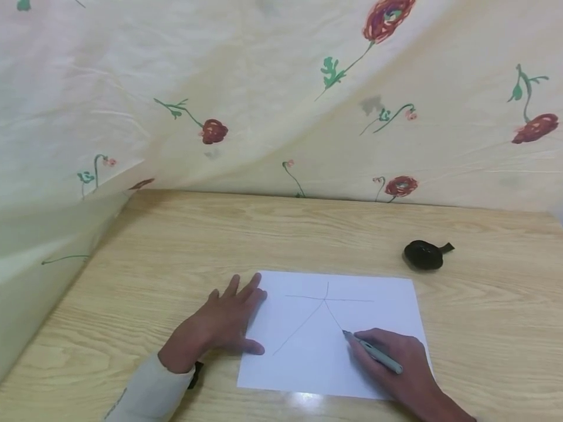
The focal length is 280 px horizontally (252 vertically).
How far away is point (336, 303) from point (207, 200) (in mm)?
416

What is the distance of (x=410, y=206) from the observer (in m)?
0.642

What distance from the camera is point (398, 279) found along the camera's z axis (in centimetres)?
52.0

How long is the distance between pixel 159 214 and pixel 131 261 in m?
0.140

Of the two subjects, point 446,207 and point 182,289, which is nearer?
point 182,289

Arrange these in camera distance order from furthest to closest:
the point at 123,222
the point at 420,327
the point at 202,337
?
the point at 123,222 → the point at 420,327 → the point at 202,337

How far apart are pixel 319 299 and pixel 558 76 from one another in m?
0.547

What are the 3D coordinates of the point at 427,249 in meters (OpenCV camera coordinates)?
(0.288, 0.084, 0.537)

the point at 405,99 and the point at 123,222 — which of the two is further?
the point at 123,222

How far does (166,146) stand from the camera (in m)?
0.600

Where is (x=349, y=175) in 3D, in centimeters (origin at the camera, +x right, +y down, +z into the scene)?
(15.7, -9.2, 63.8)

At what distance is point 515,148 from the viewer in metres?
0.500

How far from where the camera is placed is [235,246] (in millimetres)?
599

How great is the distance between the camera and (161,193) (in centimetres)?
74.0

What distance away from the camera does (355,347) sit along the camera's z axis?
1.350 feet

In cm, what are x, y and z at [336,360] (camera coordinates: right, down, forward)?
(8.8, 26.7, 44.3)

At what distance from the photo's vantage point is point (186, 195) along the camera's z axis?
729 millimetres

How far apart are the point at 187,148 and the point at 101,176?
0.176 meters

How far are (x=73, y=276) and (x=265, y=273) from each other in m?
0.382

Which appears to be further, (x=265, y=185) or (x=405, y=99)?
(x=265, y=185)

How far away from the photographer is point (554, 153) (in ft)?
1.599

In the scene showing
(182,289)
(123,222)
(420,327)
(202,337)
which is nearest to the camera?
(202,337)

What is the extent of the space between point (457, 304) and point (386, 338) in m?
0.193
